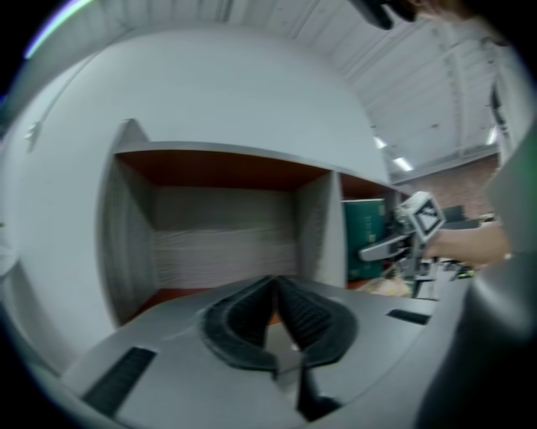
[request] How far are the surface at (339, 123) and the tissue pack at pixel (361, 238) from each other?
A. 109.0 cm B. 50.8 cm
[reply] B
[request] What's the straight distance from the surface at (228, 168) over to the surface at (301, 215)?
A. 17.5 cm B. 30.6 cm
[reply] A
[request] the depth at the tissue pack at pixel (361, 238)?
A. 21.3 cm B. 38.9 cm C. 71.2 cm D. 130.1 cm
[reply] A
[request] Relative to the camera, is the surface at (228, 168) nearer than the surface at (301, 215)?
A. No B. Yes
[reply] B
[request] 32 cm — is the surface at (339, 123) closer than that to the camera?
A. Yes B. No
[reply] B
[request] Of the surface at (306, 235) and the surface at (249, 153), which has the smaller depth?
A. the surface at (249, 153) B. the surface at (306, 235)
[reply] A
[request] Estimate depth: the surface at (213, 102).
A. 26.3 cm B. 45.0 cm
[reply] A
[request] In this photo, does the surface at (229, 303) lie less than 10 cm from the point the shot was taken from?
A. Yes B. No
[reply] A
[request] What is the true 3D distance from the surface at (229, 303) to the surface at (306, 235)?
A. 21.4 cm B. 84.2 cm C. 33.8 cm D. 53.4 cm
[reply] A
